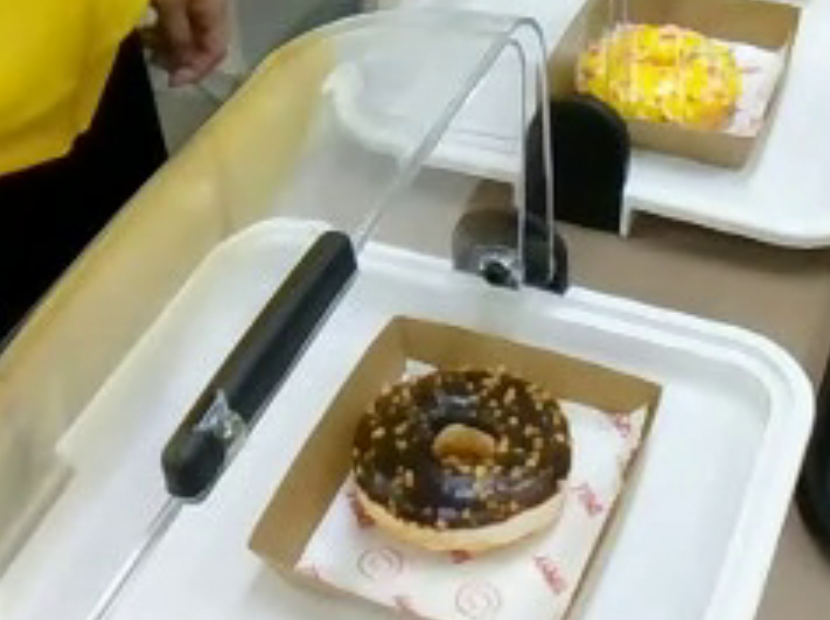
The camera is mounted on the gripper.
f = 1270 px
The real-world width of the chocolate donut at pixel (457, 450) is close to 8.9 centimetres.
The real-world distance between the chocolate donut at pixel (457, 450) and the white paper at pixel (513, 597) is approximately 6.7 centimetres.
